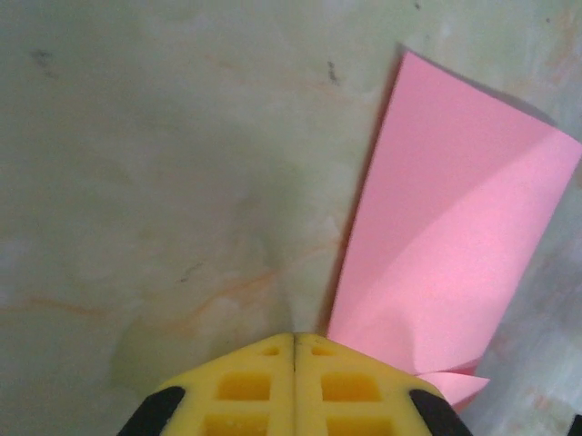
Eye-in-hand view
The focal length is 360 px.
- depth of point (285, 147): 77 mm
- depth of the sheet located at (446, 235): 121 mm
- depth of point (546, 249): 174 mm
